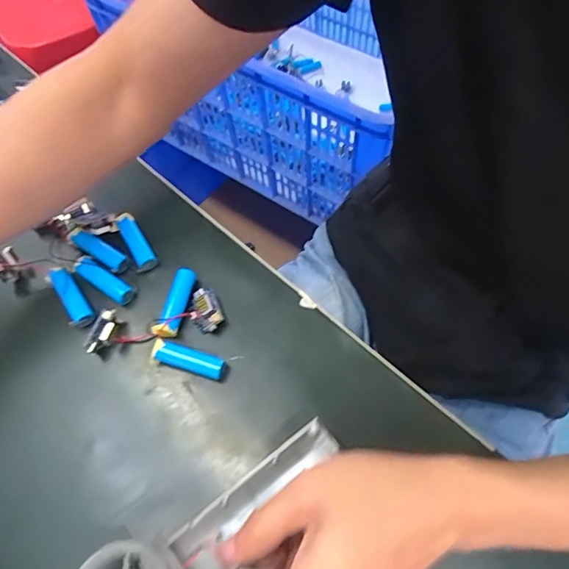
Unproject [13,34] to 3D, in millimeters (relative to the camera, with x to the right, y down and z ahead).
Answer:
(-523, -482, 885)

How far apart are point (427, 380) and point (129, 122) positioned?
0.346 metres

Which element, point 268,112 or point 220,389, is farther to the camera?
point 268,112

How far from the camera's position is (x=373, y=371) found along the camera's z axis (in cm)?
31.6

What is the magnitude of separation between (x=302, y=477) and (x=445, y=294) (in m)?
0.255

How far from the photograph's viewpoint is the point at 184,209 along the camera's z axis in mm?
385

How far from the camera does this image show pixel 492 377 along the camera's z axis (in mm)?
435

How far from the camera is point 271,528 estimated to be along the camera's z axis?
22.6 centimetres

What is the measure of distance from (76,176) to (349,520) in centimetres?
26.7

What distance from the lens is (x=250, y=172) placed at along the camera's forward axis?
33.59 inches

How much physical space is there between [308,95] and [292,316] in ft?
1.197

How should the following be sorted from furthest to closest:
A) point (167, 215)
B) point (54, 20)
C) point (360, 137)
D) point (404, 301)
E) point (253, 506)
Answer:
1. point (54, 20)
2. point (360, 137)
3. point (404, 301)
4. point (167, 215)
5. point (253, 506)

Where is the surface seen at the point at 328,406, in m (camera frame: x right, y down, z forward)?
(0.030, 0.082, 0.308)

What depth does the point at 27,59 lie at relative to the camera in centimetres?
90.9

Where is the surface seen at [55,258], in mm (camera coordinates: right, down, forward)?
(-183, -21, 367)

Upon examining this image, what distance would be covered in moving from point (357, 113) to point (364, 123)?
0.079ft

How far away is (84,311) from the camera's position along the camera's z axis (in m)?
0.340

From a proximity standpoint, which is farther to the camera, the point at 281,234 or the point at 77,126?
the point at 281,234

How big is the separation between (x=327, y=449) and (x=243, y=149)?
25.59 inches

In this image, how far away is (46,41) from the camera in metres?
0.928

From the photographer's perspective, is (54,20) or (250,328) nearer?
(250,328)

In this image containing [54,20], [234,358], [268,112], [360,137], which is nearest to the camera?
[234,358]

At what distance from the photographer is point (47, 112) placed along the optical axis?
0.277 metres
